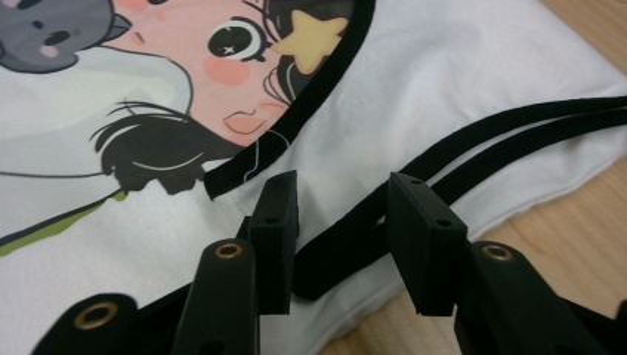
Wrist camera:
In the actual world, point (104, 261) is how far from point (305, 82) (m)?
0.097 metres

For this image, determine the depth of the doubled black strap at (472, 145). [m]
0.129 metres

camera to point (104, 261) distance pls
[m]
0.099 metres

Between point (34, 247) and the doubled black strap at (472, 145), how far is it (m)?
0.158 metres

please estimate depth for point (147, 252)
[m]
0.101 metres

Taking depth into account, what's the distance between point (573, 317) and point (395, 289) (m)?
0.060 metres

